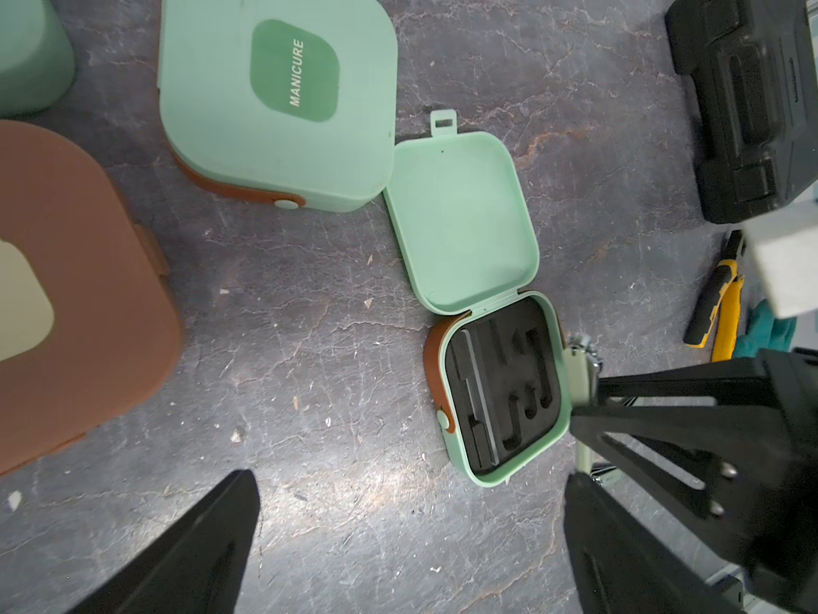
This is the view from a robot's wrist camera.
If you faced the camera, which of your ears, right or left, would be nearer to the brown case located at (2, 180)? Right.
If this image were split down the middle into two tiles, which tile would lack the part of the brown case located at (2, 180), left or right? Right.
